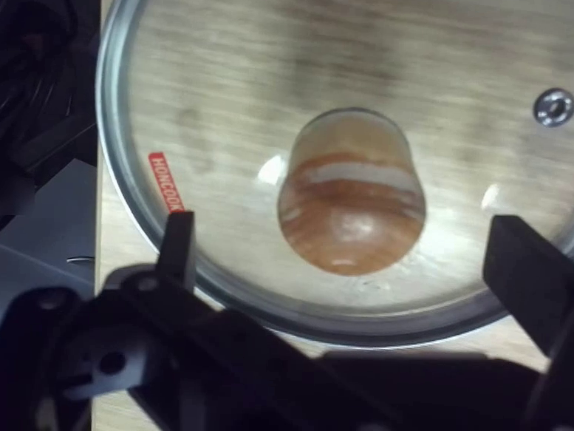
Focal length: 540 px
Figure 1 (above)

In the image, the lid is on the right.
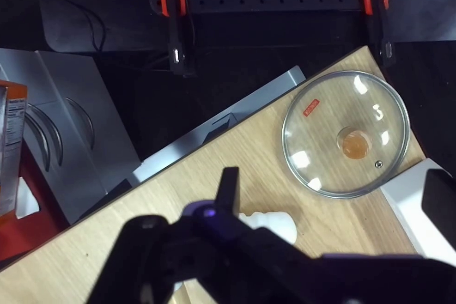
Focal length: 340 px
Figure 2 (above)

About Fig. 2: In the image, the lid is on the right.
